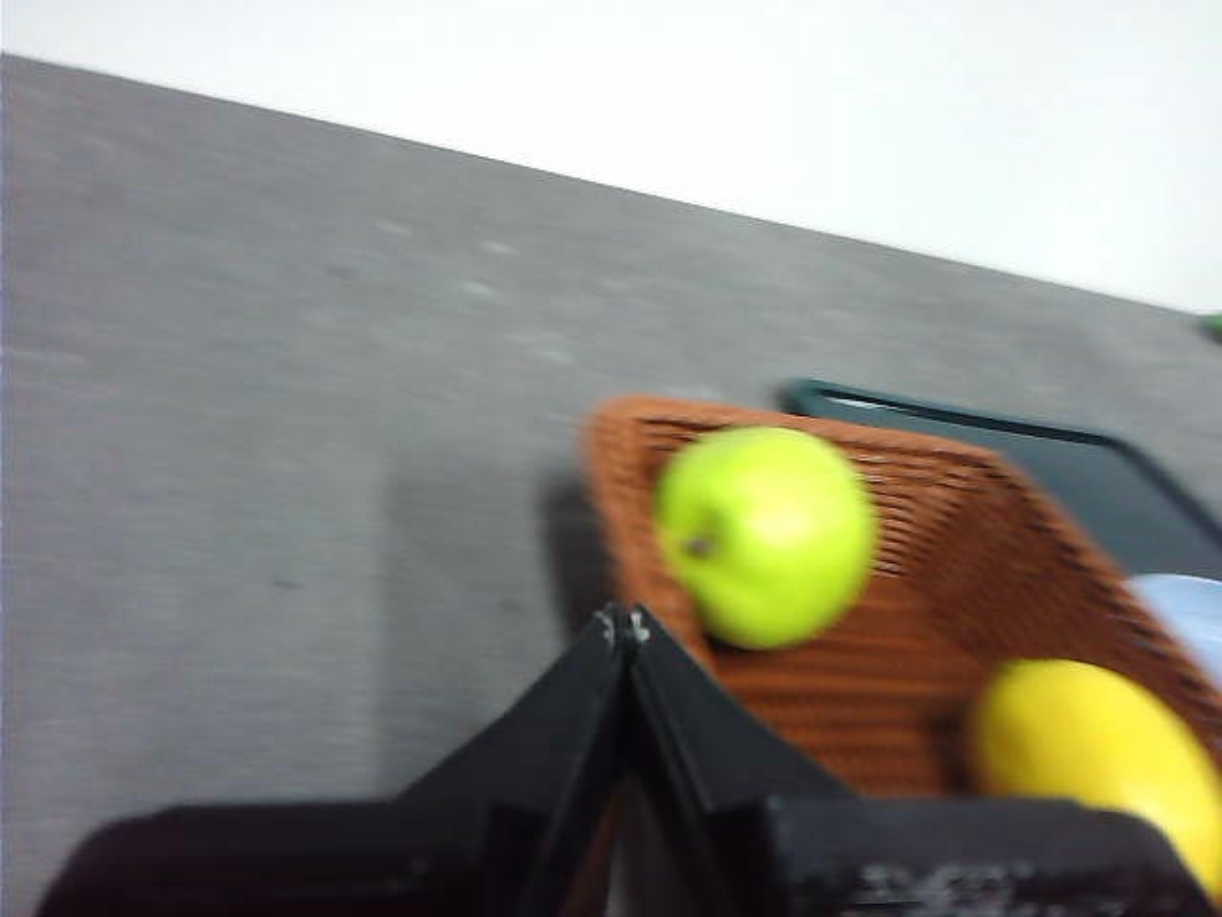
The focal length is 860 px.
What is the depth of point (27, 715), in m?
0.223
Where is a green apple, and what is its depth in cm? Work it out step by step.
Position in the image: (760, 511)
Opposite edges: (711, 434), (827, 625)
Apparent span = √((827 - 711)² + (625 - 434)²) = 223 px
Actual span ≈ 7.2 cm
Depth = focal length · actual span / apparent span = 860 · 7.2 / 223 = 27.8 cm
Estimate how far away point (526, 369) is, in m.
0.449
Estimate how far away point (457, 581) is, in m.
0.307
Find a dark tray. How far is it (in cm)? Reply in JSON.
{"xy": [1138, 514], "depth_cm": 51.5}
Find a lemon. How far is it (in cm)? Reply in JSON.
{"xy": [1062, 726], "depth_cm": 24.6}
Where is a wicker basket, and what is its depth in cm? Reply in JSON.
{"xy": [986, 577], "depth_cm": 35.0}
